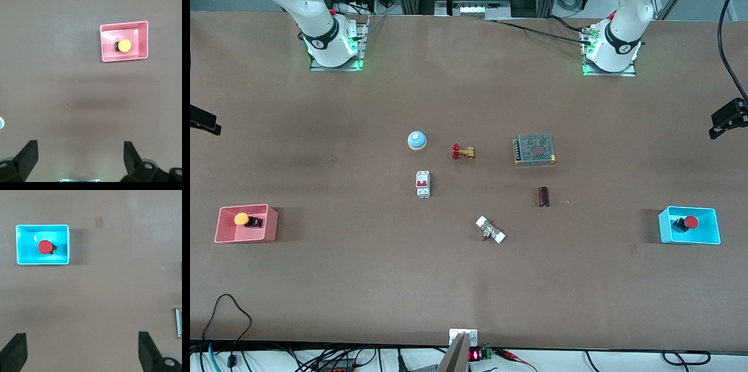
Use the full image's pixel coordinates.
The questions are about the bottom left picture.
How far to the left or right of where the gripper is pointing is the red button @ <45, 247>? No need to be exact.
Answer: 13 centimeters to the left.
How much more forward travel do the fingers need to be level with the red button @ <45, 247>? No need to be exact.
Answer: Roughly 35 centimeters.
